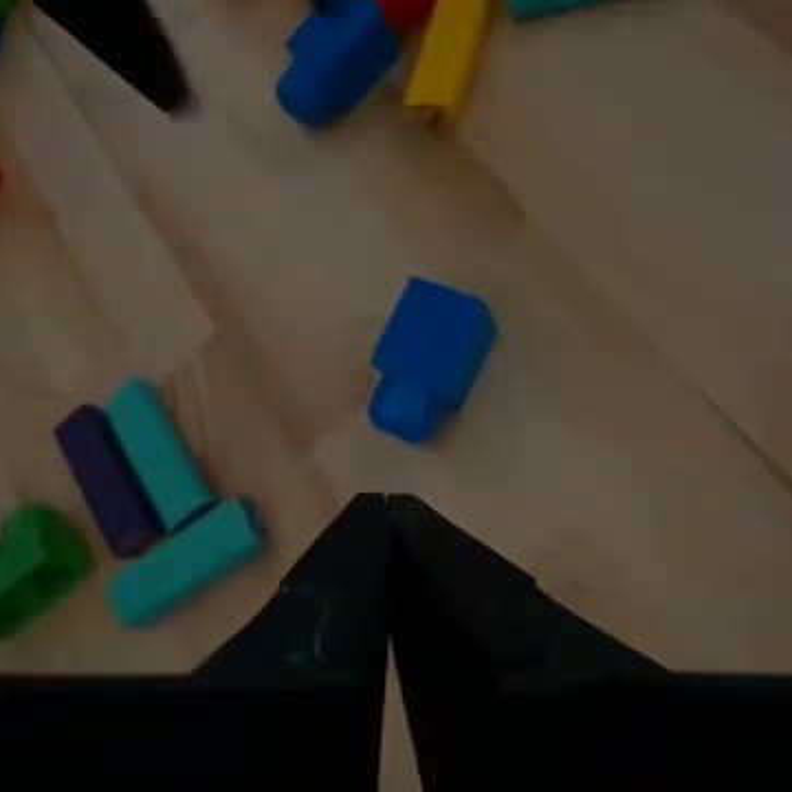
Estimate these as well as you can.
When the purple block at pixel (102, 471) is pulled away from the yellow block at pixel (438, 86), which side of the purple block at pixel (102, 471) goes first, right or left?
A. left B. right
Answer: A
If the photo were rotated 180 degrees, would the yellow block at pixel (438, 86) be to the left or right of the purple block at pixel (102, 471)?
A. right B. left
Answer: B
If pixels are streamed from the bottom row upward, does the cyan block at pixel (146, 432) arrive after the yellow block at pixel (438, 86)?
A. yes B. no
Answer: B
